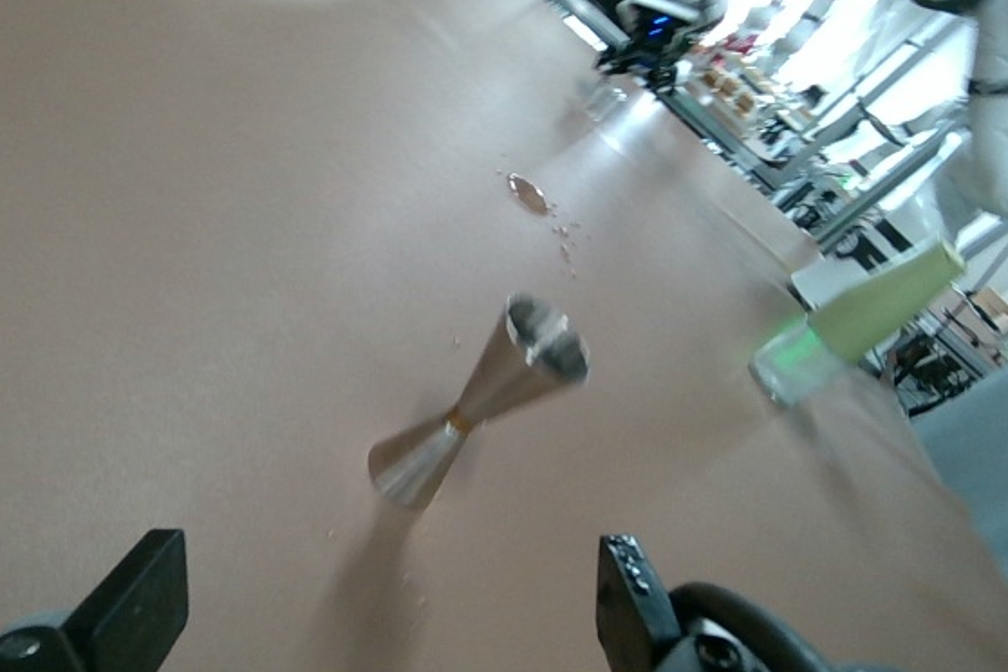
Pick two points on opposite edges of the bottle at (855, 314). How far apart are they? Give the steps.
True span ≈ 6.2 cm
Edges: (842, 294), (876, 343)
Span in pixels = √((876 - 842)² + (343 - 294)²) = 60 px
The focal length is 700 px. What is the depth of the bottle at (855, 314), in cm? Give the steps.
Depth = focal length · true span / span in pixels = 700 · 6.2 / 60 = 72.3 cm
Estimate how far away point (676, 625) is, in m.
0.116
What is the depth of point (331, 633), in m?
0.285
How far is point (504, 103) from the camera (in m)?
0.943
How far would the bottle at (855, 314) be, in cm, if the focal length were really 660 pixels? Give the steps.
Depth = focal length · true span / span in pixels = 660 · 6.2 / 60 = 68.2 cm
